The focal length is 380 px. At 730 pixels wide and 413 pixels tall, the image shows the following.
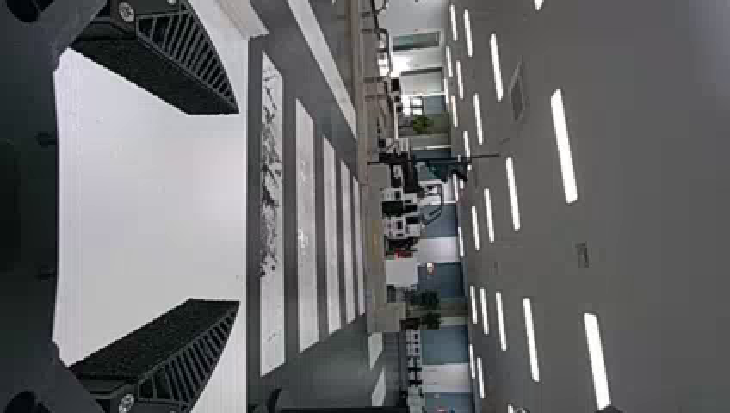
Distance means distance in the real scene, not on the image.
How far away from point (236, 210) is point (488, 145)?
321.60 inches

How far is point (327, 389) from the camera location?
147.33 inches

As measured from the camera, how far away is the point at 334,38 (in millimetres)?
5472

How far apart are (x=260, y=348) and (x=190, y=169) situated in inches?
82.73

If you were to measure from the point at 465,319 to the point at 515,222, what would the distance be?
26.189ft

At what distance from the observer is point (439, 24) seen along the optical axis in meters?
11.620

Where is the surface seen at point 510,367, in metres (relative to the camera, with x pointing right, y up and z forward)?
(2.841, -3.314, 7.570)

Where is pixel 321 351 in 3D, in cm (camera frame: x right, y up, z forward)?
(-48.2, -142.6, 361.4)

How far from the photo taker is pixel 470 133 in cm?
1019.2

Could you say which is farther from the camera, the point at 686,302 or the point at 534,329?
the point at 534,329

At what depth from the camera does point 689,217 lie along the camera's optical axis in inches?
90.25

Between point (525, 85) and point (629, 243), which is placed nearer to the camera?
point (629, 243)

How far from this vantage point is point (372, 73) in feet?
27.110

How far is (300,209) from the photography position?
3.347 metres

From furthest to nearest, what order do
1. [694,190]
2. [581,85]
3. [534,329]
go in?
[534,329] > [581,85] > [694,190]

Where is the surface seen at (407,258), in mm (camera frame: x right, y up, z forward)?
(862, -1287, 8900)

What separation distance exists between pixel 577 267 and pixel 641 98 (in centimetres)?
196.2

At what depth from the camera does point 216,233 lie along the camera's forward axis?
0.564 meters

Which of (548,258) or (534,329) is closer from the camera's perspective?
(548,258)

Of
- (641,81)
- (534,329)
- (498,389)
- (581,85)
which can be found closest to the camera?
(641,81)

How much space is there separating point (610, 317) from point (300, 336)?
2.758 meters

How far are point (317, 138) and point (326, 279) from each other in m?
1.544

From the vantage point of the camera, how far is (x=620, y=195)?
3.044m
